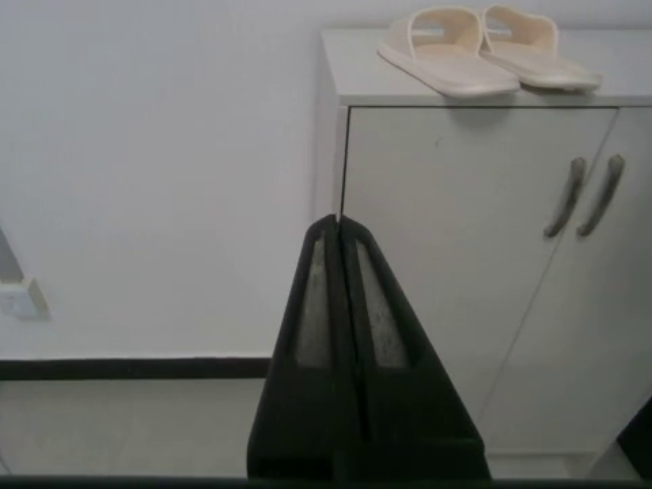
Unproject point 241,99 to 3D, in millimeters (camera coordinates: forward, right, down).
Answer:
(554, -108, -182)

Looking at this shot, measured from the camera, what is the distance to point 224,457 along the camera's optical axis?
0.749 m

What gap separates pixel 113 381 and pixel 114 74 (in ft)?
1.897

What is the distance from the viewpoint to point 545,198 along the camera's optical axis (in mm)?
401

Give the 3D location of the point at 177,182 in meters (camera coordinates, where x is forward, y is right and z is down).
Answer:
(0.608, -0.209, -0.086)

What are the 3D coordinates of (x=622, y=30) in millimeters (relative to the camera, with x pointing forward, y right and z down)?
(569, 367, -266)

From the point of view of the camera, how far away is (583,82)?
32.8cm

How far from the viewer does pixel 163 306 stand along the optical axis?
2.410ft

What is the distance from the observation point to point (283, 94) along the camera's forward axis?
0.555 metres

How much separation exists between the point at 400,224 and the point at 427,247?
0.041 m

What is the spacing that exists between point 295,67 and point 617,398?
23.62 inches

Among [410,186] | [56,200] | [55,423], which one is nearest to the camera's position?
[410,186]

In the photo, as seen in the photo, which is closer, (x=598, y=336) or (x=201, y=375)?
(x=598, y=336)

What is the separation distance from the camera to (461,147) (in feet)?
1.178

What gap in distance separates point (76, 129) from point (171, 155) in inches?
4.79

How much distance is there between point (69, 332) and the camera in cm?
74.9

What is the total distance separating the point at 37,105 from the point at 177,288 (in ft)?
1.079

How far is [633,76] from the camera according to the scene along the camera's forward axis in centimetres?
39.3

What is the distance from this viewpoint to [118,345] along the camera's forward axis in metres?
0.780

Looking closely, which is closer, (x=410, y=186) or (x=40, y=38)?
(x=410, y=186)

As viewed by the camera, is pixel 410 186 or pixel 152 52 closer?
pixel 410 186

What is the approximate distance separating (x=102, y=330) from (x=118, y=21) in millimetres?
510

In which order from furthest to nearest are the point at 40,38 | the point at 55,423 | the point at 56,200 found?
the point at 55,423 → the point at 56,200 → the point at 40,38
